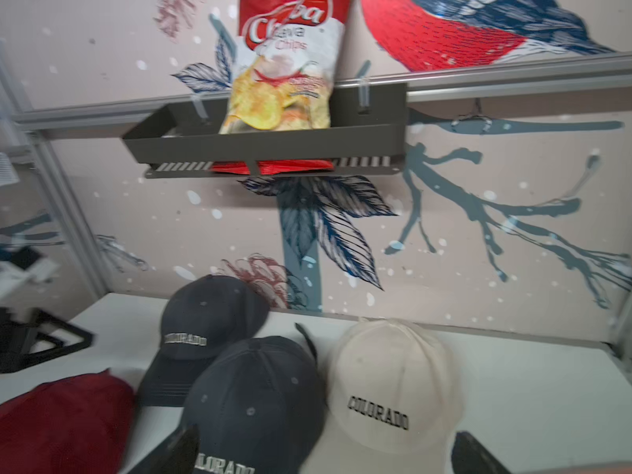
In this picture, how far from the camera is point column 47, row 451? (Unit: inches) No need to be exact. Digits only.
13

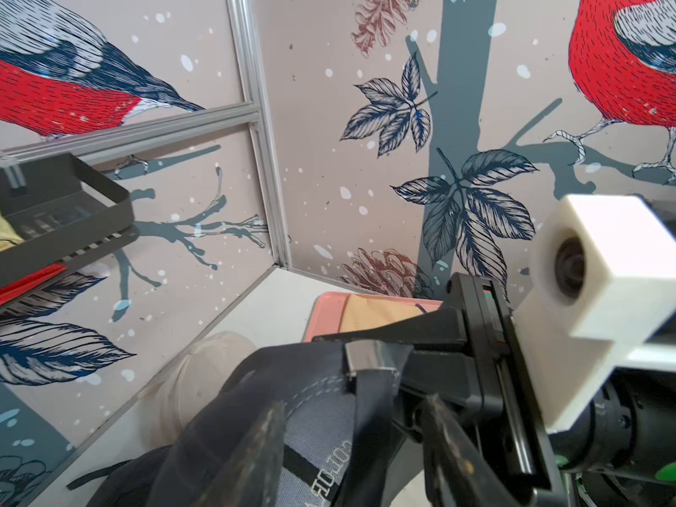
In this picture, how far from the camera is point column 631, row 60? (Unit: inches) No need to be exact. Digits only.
15

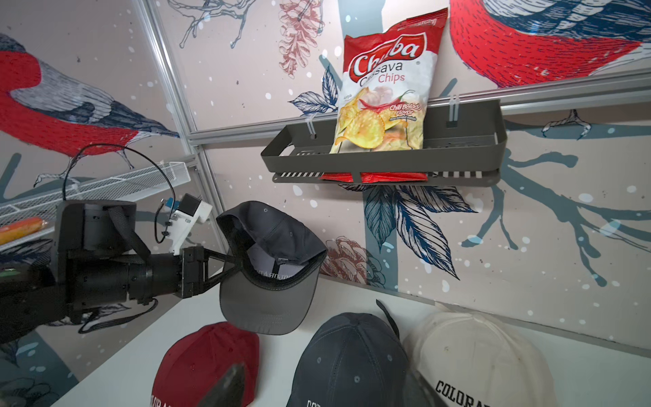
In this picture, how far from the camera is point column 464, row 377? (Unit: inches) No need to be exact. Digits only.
13

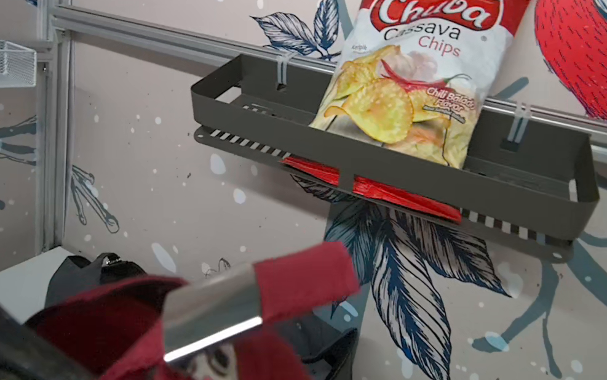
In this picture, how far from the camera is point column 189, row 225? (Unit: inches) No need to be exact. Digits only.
29

